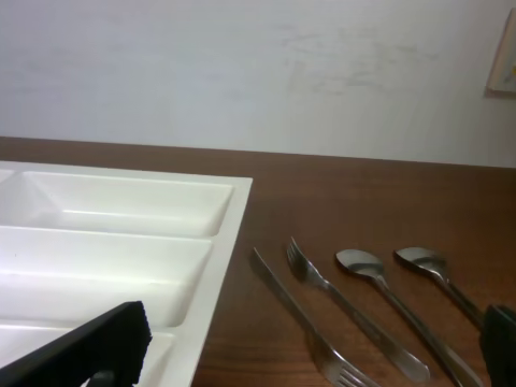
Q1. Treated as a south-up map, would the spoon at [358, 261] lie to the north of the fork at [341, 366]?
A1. No

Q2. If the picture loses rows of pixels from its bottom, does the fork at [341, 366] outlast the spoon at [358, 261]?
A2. No

